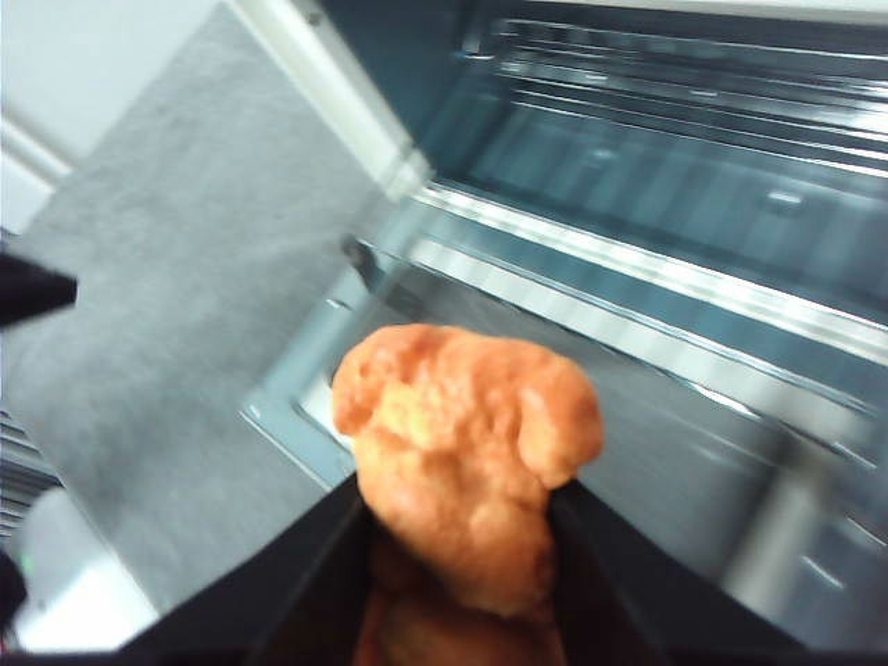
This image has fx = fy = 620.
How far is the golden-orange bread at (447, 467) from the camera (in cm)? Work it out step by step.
Real span ≈ 3.6 cm
Endpoints: (416, 557), (495, 337)
Span in the image = √((495 − 416)² + (557 − 337)²) = 234 px
Depth = focal length × real span ÷ span in the image = 620 × 3.6 ÷ 234 = 9.5 cm
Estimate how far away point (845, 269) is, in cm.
28.6
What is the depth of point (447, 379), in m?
0.096
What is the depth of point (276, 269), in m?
0.480
